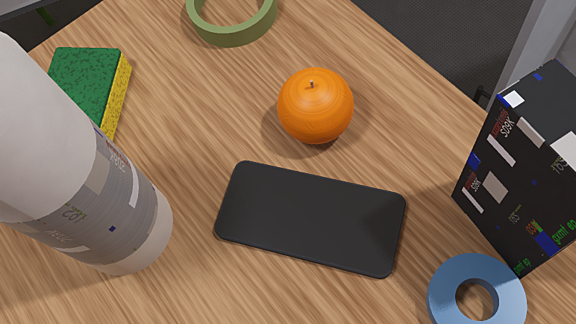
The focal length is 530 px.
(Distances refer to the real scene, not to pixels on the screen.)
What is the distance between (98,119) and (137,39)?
0.122 m

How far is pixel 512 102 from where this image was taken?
299 millimetres

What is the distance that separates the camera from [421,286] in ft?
1.415

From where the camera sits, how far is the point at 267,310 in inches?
17.27

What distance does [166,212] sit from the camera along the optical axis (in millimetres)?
464

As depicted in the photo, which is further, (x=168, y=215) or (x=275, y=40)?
(x=275, y=40)

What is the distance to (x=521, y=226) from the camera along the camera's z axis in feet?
1.209

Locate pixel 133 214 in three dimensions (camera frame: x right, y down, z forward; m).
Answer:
(-0.116, 0.040, 0.401)

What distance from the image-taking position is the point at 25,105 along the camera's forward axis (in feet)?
0.877

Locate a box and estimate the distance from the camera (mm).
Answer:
[541,168], 305 mm

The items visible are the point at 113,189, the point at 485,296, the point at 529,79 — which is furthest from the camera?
the point at 485,296

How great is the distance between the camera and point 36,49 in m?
0.582

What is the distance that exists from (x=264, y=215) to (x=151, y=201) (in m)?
0.098

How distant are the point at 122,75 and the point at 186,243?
18.7 cm

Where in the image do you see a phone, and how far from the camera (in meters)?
(312, 218), 0.457 meters

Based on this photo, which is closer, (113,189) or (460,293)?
(113,189)

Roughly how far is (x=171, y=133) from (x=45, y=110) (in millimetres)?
235

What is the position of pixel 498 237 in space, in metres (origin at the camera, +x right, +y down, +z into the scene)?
(0.163, 0.059, 0.416)

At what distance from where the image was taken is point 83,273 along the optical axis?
0.471m
